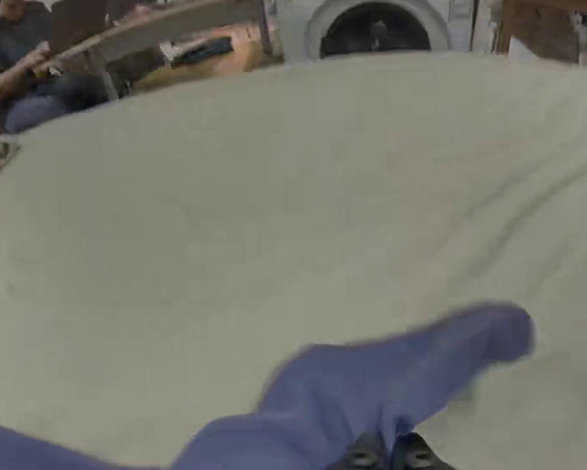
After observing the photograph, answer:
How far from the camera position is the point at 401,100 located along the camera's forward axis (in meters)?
0.490

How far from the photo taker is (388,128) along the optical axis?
426 millimetres

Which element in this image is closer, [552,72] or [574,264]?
[574,264]

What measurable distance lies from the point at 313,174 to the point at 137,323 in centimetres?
22.0

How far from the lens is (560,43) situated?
1.179m

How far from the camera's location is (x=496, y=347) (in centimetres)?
18.6

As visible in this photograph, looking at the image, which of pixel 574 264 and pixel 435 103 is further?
pixel 435 103

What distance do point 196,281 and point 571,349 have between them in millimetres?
283

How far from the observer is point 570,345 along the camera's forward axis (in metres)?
0.178

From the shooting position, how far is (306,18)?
1.005m

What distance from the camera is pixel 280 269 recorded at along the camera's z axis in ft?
0.930

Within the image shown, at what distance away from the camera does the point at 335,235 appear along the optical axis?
0.299m

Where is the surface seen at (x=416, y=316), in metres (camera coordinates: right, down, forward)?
(0.080, 0.053, 0.225)

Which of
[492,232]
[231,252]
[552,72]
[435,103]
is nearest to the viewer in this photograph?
[492,232]

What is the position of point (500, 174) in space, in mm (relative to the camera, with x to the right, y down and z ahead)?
(201, -65, 320)

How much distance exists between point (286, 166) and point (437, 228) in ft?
0.607

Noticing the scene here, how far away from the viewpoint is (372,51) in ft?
3.470

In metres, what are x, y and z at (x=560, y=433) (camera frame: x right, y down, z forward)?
(0.143, 0.110, 0.143)

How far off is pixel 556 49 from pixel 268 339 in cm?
175.3

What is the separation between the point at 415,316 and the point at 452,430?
0.263 ft

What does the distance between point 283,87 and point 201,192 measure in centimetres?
32.9

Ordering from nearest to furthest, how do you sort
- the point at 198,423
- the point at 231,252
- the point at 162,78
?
the point at 198,423 → the point at 231,252 → the point at 162,78

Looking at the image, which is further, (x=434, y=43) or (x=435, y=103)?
(x=434, y=43)
